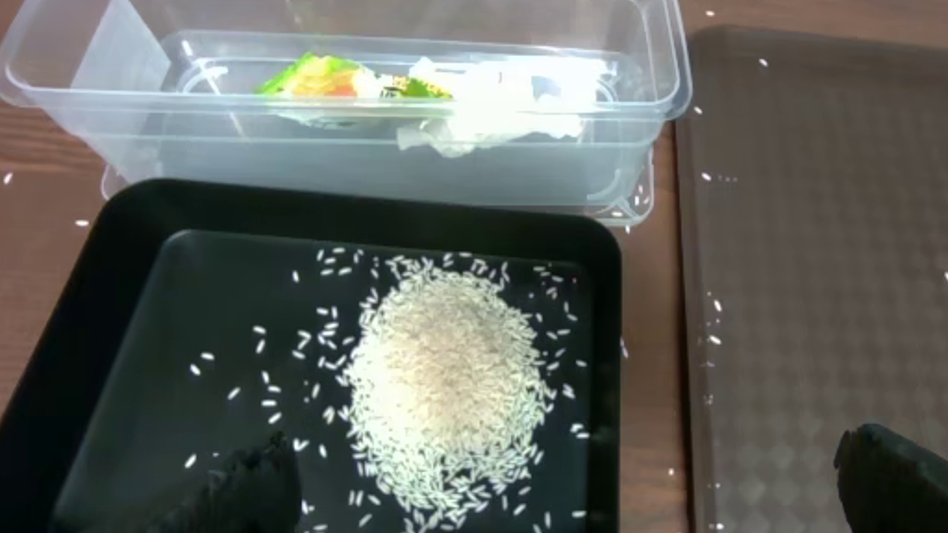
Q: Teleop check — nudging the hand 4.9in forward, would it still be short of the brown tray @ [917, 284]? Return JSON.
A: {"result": true}
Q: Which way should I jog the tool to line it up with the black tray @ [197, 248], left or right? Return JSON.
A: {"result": "left"}
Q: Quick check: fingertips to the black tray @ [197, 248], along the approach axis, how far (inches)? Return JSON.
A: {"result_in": 9.3}
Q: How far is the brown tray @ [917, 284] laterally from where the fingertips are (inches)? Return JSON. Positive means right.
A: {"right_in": 8.8}
